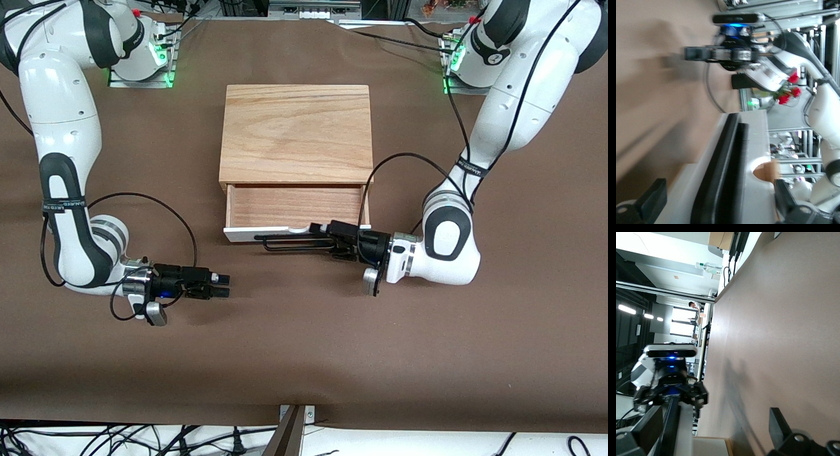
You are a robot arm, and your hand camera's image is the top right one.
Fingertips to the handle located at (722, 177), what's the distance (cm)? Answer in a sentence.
From the end effector fingertips to the handle located at (722, 177) it is 0.6 cm.
